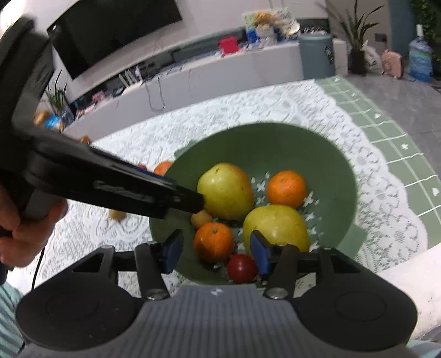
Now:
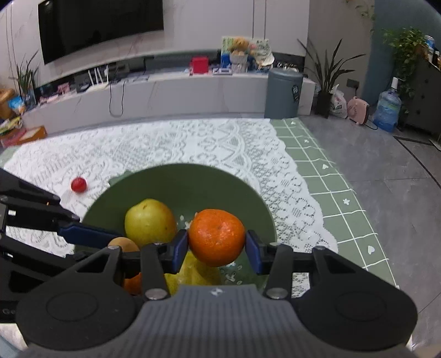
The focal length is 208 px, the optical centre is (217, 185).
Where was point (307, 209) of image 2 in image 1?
[371, 156]
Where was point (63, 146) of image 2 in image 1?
[114, 142]
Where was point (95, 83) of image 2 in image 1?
[129, 85]
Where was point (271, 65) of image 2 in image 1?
[298, 32]
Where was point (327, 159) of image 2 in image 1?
[378, 108]
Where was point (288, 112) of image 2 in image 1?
[327, 74]
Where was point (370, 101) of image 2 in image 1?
[402, 52]
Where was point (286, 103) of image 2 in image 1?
[323, 66]
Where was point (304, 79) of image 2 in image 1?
[334, 39]
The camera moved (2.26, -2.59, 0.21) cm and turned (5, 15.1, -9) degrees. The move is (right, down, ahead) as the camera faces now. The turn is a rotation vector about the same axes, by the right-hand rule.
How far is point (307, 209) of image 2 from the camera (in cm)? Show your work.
Match in image 1: (371, 156)
Lens distortion: too large to triangulate
Depth ≈ 30.6 cm
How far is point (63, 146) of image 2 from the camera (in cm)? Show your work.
Match in image 1: (114, 142)
Lens distortion: too large to triangulate
Depth ≈ 47.7 cm
